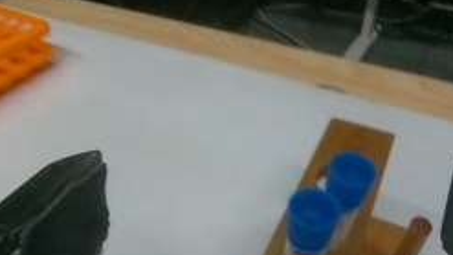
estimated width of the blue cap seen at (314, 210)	1.4cm.
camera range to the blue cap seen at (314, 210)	12.7cm.
